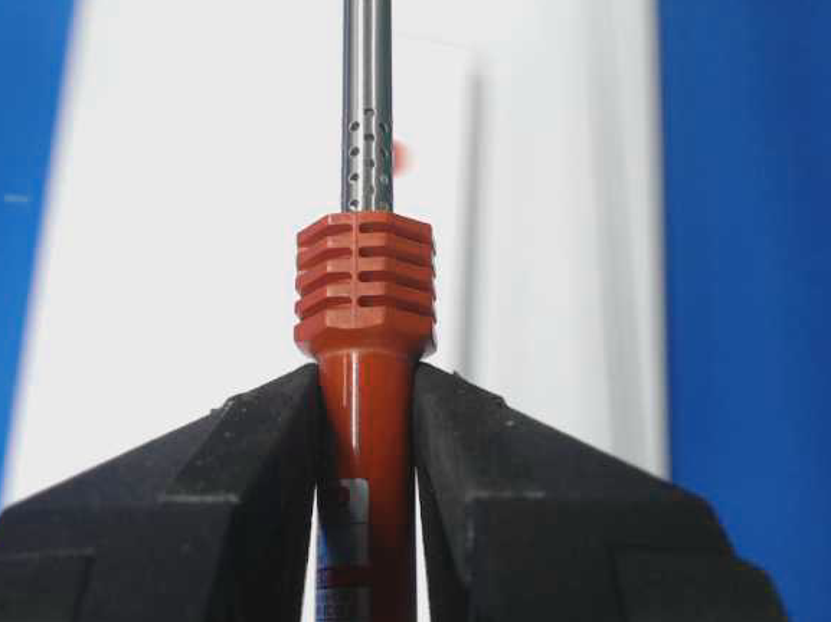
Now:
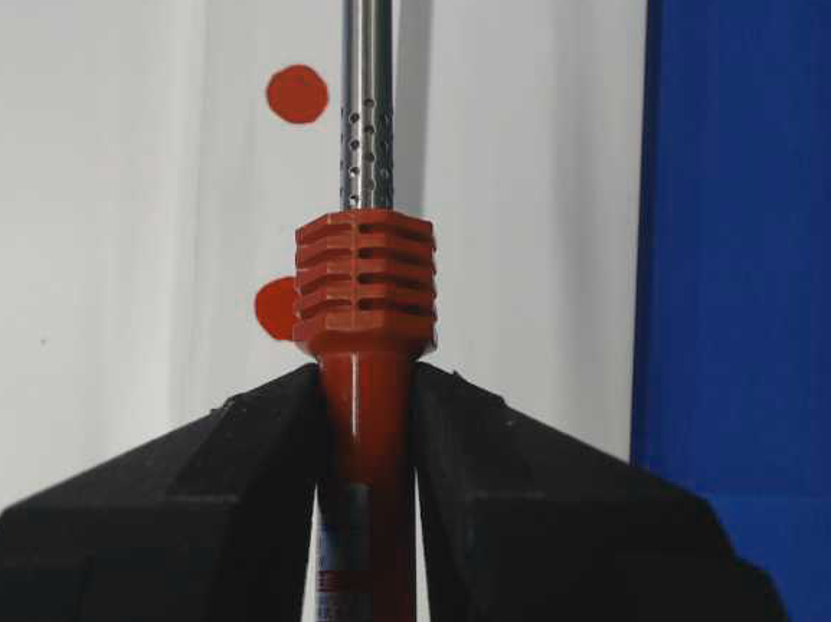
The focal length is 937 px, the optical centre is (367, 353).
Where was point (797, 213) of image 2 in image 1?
[820, 430]
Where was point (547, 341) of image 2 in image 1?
hidden
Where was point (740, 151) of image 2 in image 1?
[765, 376]
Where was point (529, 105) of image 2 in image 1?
[583, 335]
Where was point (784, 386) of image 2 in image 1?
[828, 588]
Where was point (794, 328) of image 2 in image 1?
out of view
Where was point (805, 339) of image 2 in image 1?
out of view
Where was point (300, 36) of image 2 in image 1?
hidden
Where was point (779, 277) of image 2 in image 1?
[812, 486]
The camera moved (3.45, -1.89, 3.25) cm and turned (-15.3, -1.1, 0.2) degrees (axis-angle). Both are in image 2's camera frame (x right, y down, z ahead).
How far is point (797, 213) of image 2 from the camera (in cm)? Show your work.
Match in image 1: (820, 430)
Lens distortion: small
Without the rotation = (820, 430) rotated by (15.3, 1.1, -0.2) degrees = (849, 175)
Shift in x = 849 - 797 = 52 px
Pixels from centre = 849 - 367 = 482 px
Depth = (focal length * move right - pixels from centre * move ahead) / shift = (937 * 3.45 - 482 * 3.25) / 52 = (3232.65 - 1566.5) / 52 = 1666.15 / 52 = 32.0 cm
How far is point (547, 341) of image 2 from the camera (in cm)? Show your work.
Match in image 1: hidden, so can't triangulate
Depth ≈ 30.2 cm
